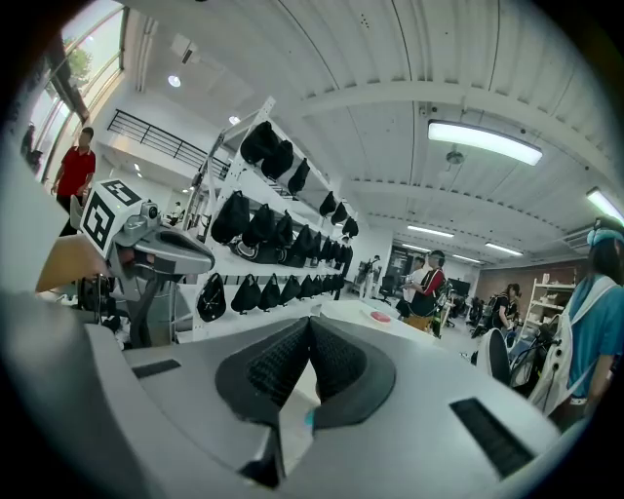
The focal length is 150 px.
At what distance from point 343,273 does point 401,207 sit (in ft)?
8.319

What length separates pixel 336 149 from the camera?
2174 millimetres

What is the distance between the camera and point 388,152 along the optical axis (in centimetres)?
184.0

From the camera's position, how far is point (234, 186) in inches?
24.47

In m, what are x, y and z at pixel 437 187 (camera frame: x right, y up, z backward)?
(2.258, 1.069, -2.089)

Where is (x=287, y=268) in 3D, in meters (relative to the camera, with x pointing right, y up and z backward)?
(-0.204, -0.177, -1.164)

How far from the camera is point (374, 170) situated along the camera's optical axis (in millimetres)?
2387

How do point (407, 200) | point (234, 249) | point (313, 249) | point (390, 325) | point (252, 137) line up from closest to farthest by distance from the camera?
point (390, 325)
point (252, 137)
point (234, 249)
point (313, 249)
point (407, 200)

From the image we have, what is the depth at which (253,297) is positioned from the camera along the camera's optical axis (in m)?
0.773

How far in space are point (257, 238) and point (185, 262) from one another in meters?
0.610

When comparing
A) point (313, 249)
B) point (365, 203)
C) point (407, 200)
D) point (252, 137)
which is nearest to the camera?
point (252, 137)

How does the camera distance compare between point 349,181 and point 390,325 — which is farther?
point 349,181

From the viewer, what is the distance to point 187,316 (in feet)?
2.353

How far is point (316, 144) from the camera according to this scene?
6.100 ft

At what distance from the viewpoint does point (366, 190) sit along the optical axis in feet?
9.598

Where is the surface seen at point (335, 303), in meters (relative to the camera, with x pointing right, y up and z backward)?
(0.102, -0.250, -0.616)

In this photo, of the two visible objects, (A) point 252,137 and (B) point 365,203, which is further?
(B) point 365,203

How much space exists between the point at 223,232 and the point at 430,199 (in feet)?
10.470

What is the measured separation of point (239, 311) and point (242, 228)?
518 mm

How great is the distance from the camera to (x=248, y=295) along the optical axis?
2.480 feet

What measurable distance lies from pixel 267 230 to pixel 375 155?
7.304 ft

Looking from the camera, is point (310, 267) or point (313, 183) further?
point (310, 267)

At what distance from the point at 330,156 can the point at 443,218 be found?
325.1cm
